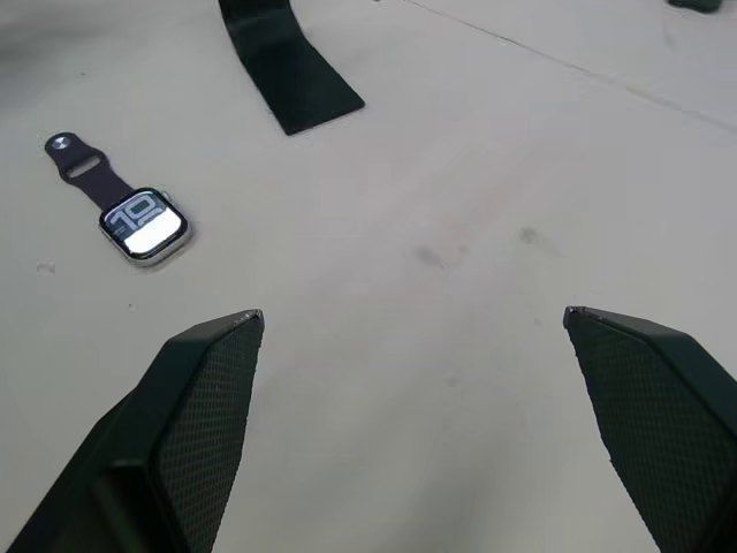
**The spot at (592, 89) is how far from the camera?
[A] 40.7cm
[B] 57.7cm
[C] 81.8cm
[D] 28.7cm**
D

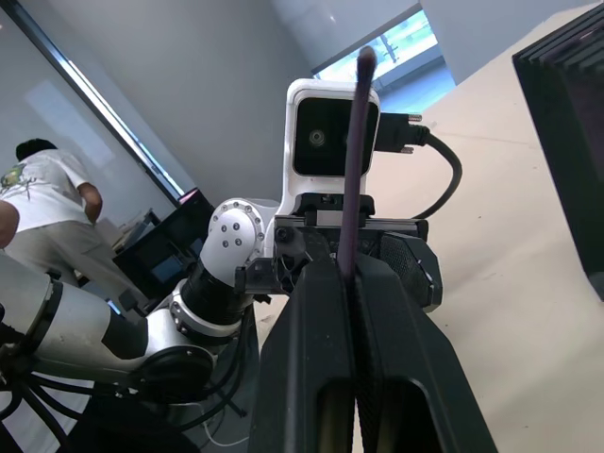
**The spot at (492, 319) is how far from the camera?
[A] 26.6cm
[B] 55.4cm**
A

